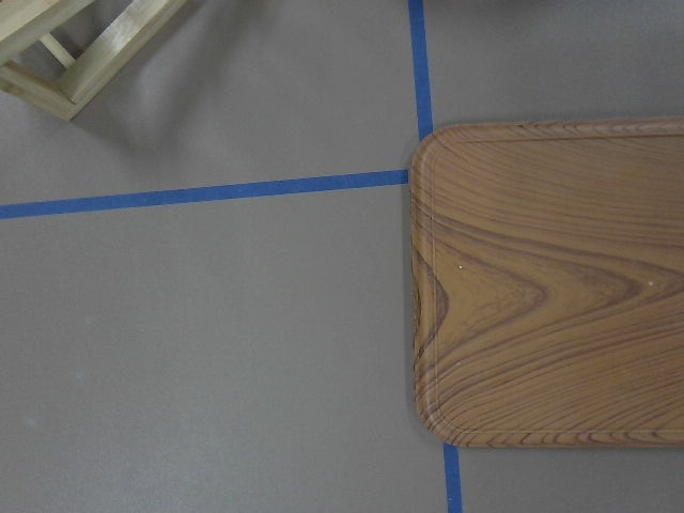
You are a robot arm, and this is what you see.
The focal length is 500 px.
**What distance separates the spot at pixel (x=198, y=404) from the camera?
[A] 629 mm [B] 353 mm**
B

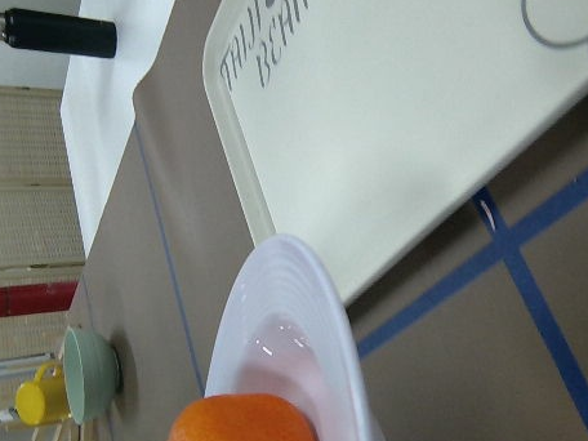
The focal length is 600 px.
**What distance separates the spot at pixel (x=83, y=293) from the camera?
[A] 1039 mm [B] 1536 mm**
A

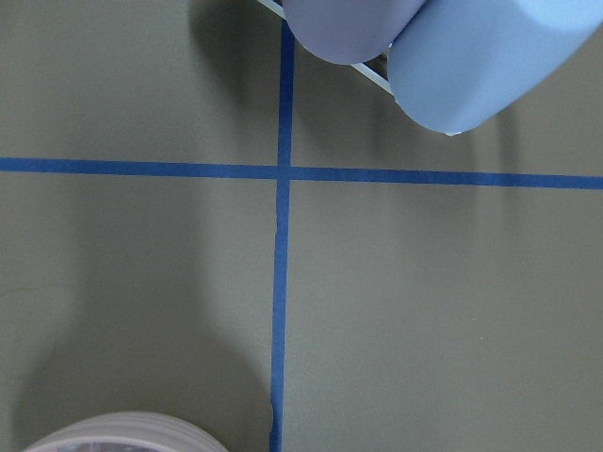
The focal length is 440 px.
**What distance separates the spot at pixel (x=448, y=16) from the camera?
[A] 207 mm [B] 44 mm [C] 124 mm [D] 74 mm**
A

